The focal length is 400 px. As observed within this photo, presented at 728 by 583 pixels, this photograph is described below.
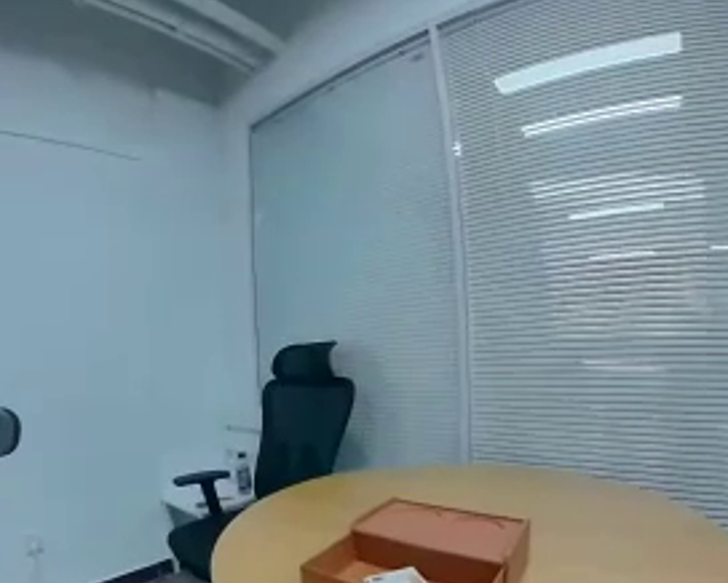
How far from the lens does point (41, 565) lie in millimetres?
1168

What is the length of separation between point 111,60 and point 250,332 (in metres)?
1.659

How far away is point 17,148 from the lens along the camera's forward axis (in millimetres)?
1476

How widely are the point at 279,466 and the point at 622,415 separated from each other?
1270mm

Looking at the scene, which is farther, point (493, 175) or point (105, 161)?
point (105, 161)

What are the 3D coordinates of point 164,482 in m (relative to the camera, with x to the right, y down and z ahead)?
(-1.022, 0.929, 1.746)

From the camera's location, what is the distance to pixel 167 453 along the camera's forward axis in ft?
5.902

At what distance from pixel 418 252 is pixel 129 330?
1.378m

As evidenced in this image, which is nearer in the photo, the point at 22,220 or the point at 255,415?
the point at 22,220

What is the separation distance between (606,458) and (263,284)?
1675mm

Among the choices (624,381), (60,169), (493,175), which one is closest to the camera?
(624,381)

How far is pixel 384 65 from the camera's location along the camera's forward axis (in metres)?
1.754

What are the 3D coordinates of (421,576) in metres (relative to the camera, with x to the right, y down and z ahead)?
(0.088, 0.394, 0.472)

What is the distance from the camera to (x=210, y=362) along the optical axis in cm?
210.4

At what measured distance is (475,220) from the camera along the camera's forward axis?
4.667 ft

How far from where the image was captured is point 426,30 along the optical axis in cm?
162.6

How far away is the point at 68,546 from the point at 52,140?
1.865m

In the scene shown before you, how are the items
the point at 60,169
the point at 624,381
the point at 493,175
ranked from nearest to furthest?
the point at 624,381, the point at 493,175, the point at 60,169

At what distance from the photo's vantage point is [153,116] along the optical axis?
207.1 centimetres

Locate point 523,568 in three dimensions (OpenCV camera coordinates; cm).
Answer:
(24.6, 39.5, 48.4)

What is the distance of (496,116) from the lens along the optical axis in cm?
142.0

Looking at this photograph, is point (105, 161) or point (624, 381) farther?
point (105, 161)

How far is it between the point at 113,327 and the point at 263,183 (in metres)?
1.042
